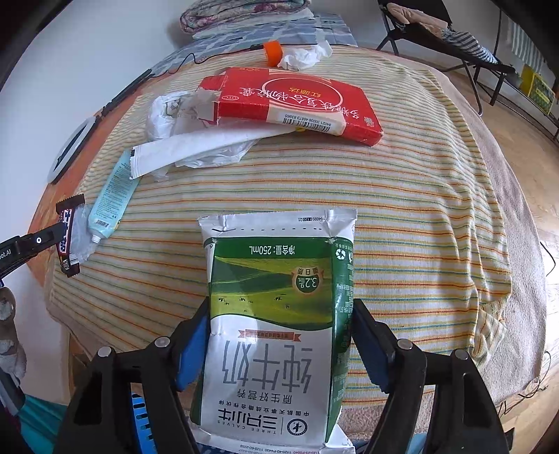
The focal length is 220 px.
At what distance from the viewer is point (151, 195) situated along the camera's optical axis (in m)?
0.181

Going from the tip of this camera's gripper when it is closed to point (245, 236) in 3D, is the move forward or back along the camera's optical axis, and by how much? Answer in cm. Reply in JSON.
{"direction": "back", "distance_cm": 2.5}

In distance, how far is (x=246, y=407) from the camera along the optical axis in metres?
0.071

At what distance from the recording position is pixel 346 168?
157 mm

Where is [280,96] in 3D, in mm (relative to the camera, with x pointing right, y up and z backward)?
(0, 110, -135)

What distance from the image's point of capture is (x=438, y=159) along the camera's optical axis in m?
0.152

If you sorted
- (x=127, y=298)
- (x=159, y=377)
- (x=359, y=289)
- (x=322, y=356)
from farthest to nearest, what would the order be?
(x=127, y=298) → (x=359, y=289) → (x=322, y=356) → (x=159, y=377)

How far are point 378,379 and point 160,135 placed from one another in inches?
8.67

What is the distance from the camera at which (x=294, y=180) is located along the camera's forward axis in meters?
0.158

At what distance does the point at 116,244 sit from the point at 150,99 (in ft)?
1.053

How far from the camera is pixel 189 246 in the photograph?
0.495ft

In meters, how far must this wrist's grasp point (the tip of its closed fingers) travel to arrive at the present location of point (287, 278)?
0.040

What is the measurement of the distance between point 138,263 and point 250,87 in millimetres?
170

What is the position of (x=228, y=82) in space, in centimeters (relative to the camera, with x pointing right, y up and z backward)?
(-4.2, 12.7, -13.2)

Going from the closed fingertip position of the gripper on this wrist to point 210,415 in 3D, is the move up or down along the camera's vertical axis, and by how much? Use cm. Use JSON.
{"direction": "down", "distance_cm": 4.1}

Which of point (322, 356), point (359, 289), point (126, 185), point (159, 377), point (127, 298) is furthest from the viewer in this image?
point (126, 185)

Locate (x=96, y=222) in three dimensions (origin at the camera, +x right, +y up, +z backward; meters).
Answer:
(-0.175, 0.019, -0.148)

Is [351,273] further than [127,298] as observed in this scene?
No

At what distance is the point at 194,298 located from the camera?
0.448 feet

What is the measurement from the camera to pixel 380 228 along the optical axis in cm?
13.4

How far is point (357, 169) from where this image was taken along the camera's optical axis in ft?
0.510

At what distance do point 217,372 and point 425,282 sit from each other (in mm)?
133

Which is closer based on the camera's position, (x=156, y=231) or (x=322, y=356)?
(x=322, y=356)

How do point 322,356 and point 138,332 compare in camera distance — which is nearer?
point 322,356

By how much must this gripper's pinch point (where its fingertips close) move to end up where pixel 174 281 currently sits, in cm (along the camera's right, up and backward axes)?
(-8.0, 0.8, -1.4)

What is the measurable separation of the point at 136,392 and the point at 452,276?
0.256 meters

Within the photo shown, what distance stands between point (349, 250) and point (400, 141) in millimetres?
143
